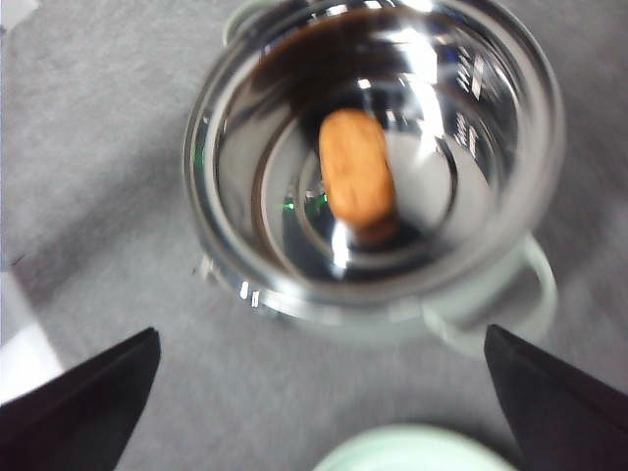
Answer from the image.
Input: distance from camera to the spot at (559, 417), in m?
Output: about 0.086 m
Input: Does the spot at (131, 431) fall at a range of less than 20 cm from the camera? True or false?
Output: true
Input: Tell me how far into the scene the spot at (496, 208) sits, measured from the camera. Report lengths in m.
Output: about 0.258 m
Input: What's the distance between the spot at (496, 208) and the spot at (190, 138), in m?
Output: about 0.207 m
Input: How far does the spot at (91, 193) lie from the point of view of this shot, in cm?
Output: about 48.8 cm
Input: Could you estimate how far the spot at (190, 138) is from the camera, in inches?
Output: about 12.3 in
